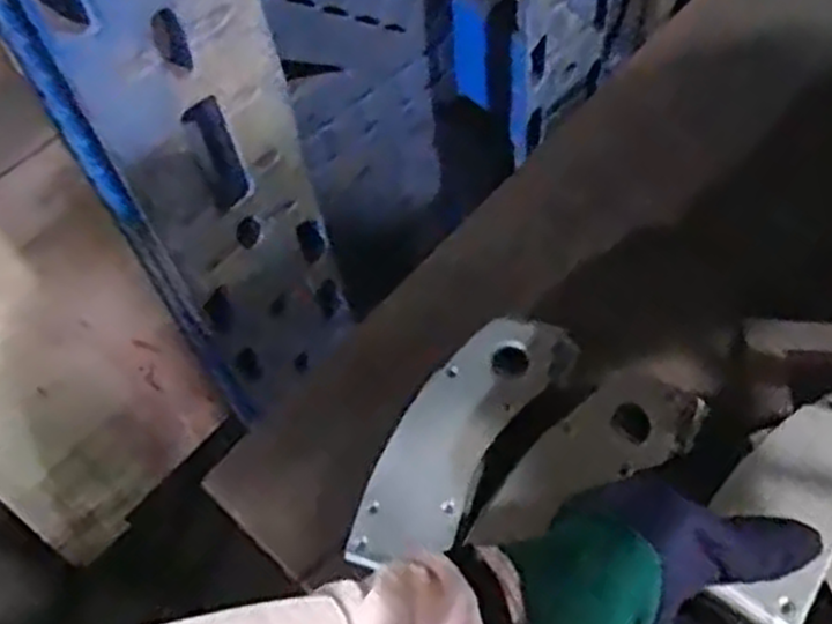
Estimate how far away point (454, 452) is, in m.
0.566
